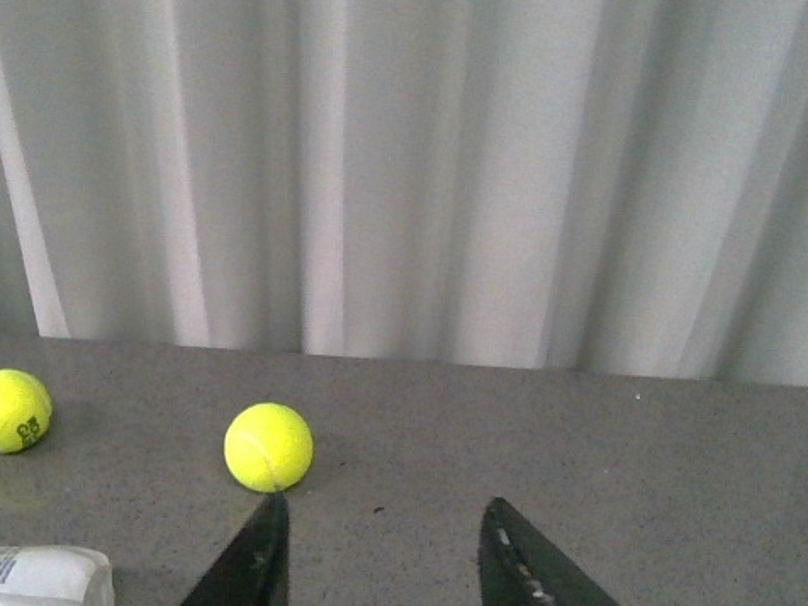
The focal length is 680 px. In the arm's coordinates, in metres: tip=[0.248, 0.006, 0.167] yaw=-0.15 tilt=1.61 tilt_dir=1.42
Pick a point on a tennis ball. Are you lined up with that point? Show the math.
Tennis ball: at (269, 438)
Spot straight below the gripper: below the image
Error right in the image: about -0.049 m
Error up in the image: about 0.336 m
Image right, in the arm's axes = (cos(yaw), sin(yaw)) = (cos(-0.15), sin(-0.15)) = (0.989, -0.149)
Image up, in the arm's axes = (-sin(yaw), cos(yaw)) = (0.149, 0.989)
Move = error right * image right + error up * image up = -0.049 * (0.989, -0.149) + 0.336 * (0.149, 0.989) = (0.002, 0.340) m
New position = tip + move = (0.248, 0.006) + (0.002, 0.340) = (0.250, 0.346) m
Length of the move = sqrt(0.002^2 + 0.340^2) = 0.340 m
Lined up (within 0.02 m)? 0.340 >= 0.02, so no
